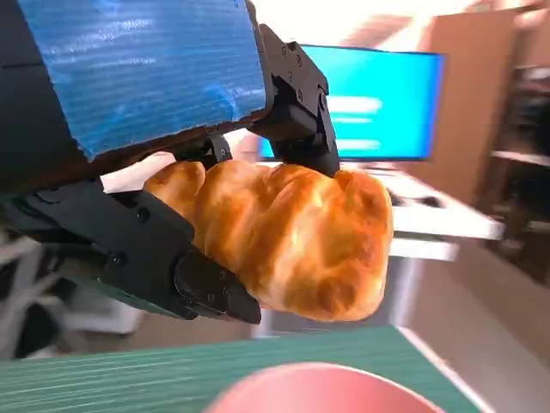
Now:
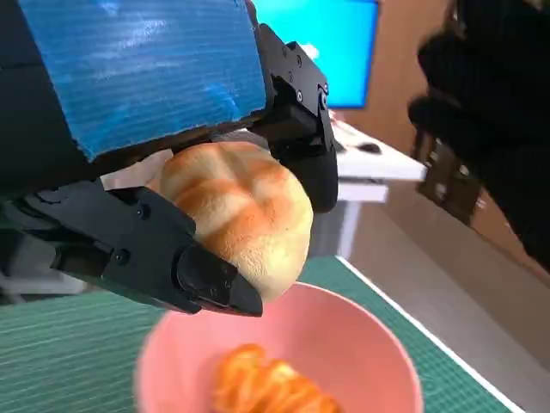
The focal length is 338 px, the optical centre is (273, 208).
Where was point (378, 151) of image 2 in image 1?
[441, 205]
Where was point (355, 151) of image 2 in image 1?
[415, 205]
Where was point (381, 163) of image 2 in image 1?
[449, 220]
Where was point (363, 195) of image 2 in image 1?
[425, 252]
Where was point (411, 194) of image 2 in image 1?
[478, 250]
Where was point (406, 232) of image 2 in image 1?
[475, 294]
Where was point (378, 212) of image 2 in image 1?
[442, 271]
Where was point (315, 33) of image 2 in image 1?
[378, 87]
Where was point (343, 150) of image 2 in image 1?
[402, 202]
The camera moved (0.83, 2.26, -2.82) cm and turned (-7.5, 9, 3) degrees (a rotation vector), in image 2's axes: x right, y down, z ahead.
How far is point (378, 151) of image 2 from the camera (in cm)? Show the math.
Match in image 1: (441, 205)
Lens distortion: small
Without the rotation = (441, 205) rotated by (7.5, -9, -3) degrees = (379, 155)
Parallax in y = 155 - 151 = 4 px, too small to triangulate
Depth ≈ 124.0 cm
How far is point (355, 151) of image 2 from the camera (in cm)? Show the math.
Match in image 1: (415, 205)
Lens distortion: small
Without the rotation = (415, 205) rotated by (7.5, -9, -3) degrees = (356, 156)
Parallax in y = 156 - 151 = 5 px, too small to triangulate
Depth ≈ 119.5 cm
